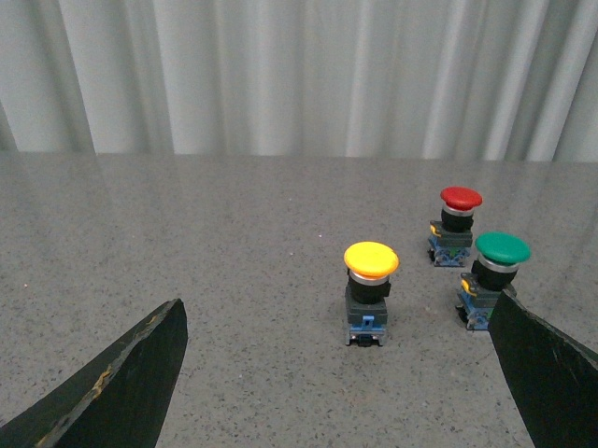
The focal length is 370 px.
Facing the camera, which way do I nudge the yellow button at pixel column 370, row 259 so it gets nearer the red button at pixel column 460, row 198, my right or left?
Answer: left
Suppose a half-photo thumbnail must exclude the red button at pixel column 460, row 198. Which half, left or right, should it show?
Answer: left
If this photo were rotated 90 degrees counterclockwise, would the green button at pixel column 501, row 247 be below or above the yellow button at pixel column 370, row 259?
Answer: above
